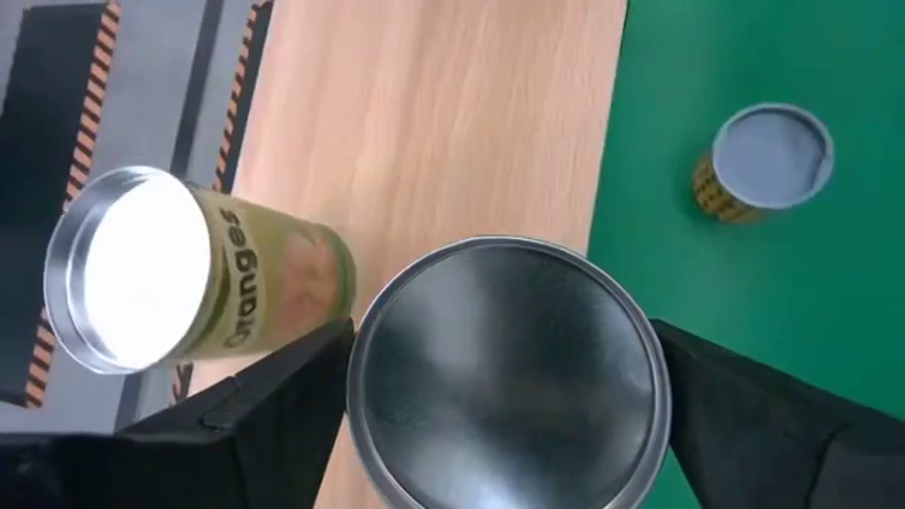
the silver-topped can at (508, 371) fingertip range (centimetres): 1.5
